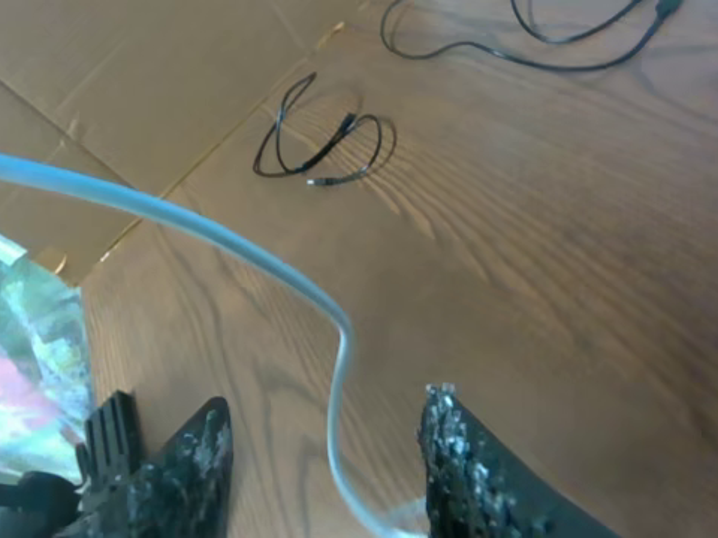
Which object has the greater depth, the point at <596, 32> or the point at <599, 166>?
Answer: The point at <596, 32> is more distant.
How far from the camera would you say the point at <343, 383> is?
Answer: It's roughly 439 mm from the lens.
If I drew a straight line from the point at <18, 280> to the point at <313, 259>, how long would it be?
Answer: It's about 596 mm.
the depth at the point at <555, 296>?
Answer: Its depth is about 388 mm.
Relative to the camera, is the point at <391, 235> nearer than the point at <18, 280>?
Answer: Yes.
